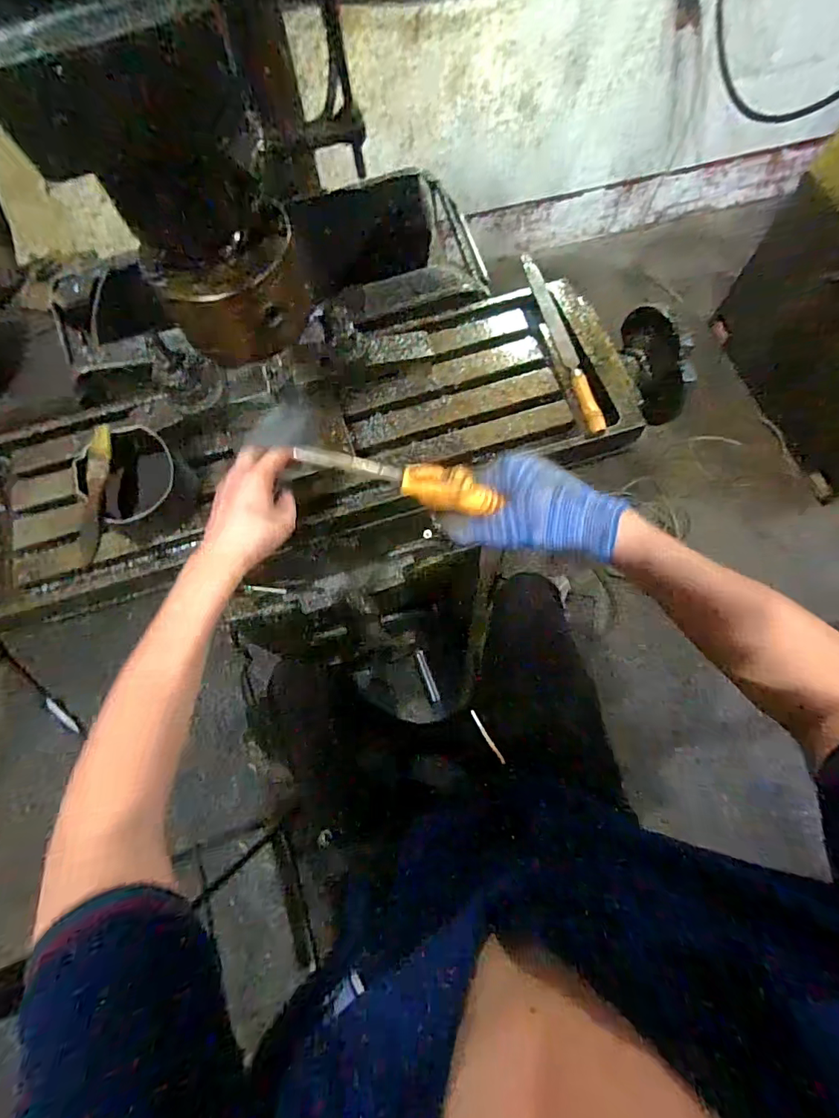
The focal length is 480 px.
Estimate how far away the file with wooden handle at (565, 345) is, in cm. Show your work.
Edges: (527, 254), (598, 434)
Real size ≈ 23.8 cm
Size in the image = √((598 − 527)² + (434 − 254)²) = 193 px
Depth = focal length × real size ÷ size in the image = 480 × 23.8 ÷ 193 = 59.2 cm
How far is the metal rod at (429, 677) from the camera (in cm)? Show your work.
Edges: (417, 649), (437, 705)
Real size ≈ 8.5 cm
Size in the image = √((437 − 417)² + (705 − 649)²) = 59 px
Depth = focal length × real size ÷ size in the image = 480 × 8.5 ÷ 59 = 69.2 cm
